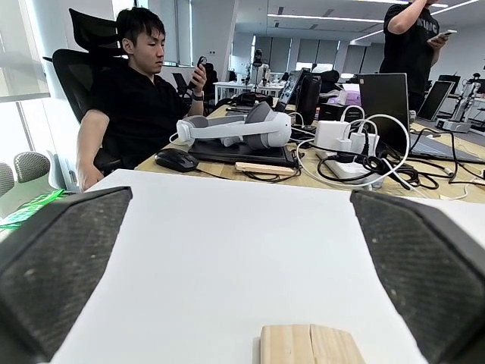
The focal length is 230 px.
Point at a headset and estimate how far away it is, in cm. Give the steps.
Position in the image: (265, 129)
Edge pixels: (176, 125), (290, 125)
Span in pixels = 290 − 176 = 114 px
Real span ≈ 28.1 cm
Depth = focal length × real span / span in pixels = 230 × 28.1 / 114 = 56.7 cm
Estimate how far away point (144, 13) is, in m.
0.943
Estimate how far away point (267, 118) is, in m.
0.551
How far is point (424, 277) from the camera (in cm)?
5.6
